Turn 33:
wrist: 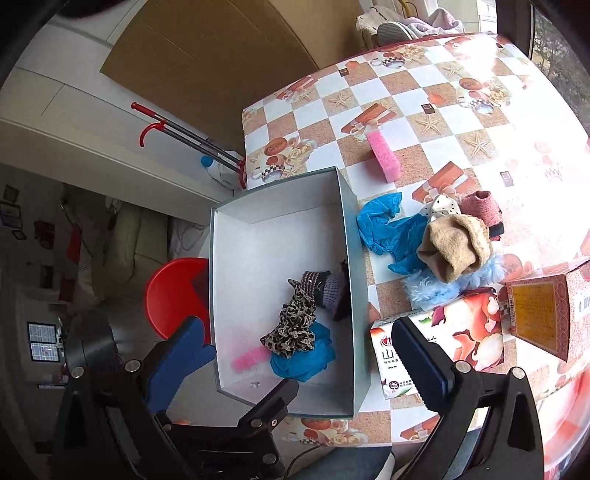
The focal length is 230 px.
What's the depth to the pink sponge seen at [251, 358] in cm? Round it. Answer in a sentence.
I'd estimate 36 cm.
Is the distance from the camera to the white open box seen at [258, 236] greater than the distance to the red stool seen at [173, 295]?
no
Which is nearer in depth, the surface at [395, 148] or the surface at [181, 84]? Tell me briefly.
the surface at [395, 148]
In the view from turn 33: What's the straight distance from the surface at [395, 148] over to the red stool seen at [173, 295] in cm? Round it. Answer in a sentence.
That's roughly 74 cm.
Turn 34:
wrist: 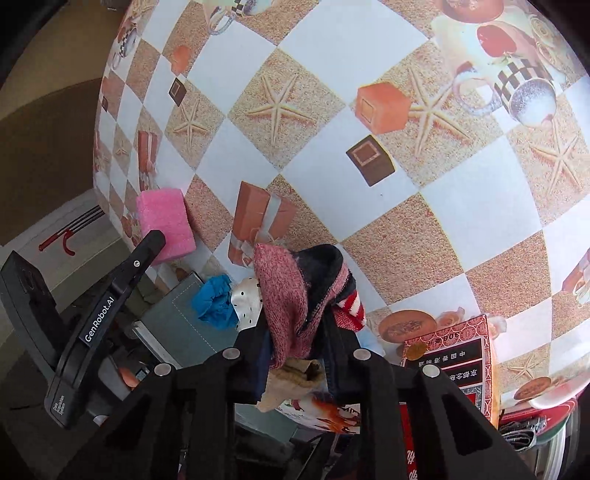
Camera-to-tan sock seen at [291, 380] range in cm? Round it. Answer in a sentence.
I'd estimate 14 cm.
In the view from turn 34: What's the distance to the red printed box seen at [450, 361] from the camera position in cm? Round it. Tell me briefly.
Somewhere near 12 cm.
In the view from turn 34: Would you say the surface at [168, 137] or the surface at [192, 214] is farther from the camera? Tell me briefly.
The surface at [192, 214], by depth.
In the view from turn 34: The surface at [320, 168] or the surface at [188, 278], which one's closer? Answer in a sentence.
The surface at [320, 168] sits closer.
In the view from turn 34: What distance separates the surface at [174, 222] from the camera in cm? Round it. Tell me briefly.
20 cm, roughly.
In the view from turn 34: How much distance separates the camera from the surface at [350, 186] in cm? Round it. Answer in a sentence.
The depth is 13 cm.
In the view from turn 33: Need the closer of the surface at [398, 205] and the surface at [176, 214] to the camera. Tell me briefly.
the surface at [398, 205]
